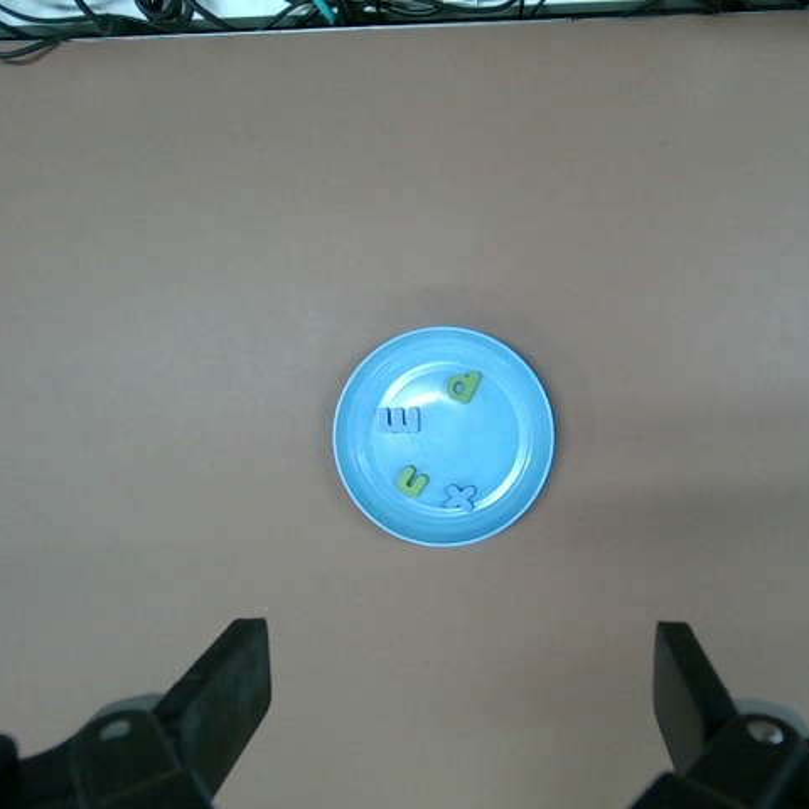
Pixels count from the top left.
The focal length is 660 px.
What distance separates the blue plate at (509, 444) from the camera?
Roughly 61.2 cm
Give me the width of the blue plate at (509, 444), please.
Roughly 20.2 cm
